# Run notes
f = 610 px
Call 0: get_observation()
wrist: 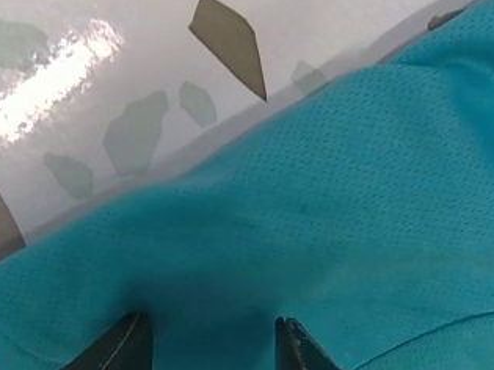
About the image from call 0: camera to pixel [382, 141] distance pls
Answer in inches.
5.5 inches

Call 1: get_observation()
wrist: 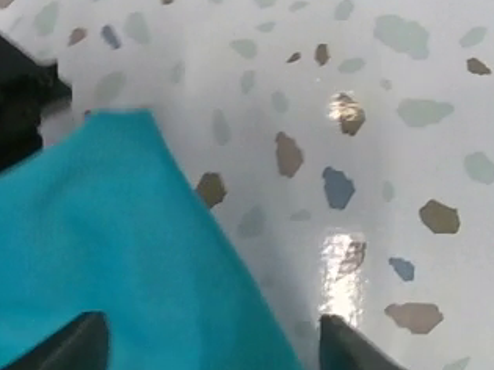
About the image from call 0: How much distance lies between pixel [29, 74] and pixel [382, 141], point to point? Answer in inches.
3.3 inches

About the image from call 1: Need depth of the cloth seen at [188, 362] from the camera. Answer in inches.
8.6 inches

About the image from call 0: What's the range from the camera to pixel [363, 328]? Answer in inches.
6.3 inches

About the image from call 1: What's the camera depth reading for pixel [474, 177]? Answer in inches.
9.3 inches

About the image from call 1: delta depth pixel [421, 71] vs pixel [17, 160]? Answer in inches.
2.1 inches

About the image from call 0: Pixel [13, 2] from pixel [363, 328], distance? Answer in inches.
4.6 inches

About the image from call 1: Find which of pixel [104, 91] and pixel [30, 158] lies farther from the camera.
Pixel [104, 91]

